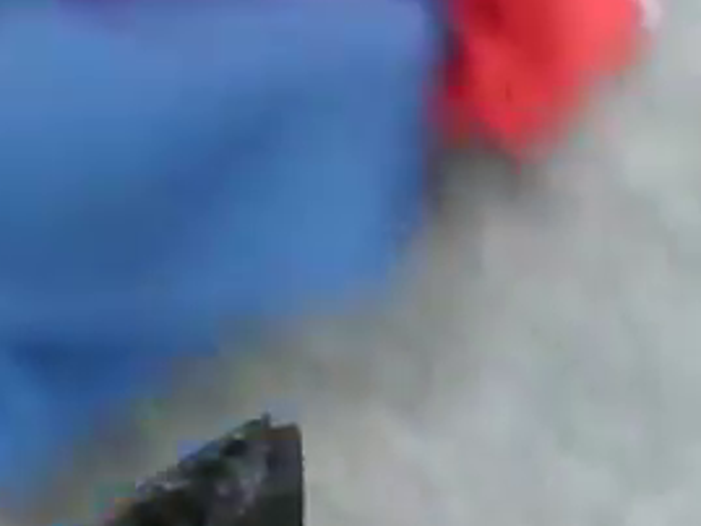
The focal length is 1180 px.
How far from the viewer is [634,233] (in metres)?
0.20

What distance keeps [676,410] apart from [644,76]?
0.06 meters

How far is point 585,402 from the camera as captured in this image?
212 millimetres

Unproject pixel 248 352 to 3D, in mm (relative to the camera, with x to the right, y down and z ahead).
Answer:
(-18, 16, 215)

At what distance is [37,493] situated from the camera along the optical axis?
0.22m

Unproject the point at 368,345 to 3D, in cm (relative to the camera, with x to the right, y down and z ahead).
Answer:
(0.3, 1.5, 21.3)

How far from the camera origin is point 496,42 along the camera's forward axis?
183 millimetres

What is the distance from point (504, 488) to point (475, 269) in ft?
0.14

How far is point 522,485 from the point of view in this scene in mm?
217

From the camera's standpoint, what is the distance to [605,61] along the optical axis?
0.19 meters

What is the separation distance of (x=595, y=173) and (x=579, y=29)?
0.03 metres

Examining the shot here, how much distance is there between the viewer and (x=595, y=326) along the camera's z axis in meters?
0.21

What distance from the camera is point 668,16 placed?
196 mm

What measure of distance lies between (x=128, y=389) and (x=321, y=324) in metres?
0.04

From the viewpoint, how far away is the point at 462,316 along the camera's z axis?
210 millimetres

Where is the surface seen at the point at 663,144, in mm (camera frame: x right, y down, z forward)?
(53, -20, 201)
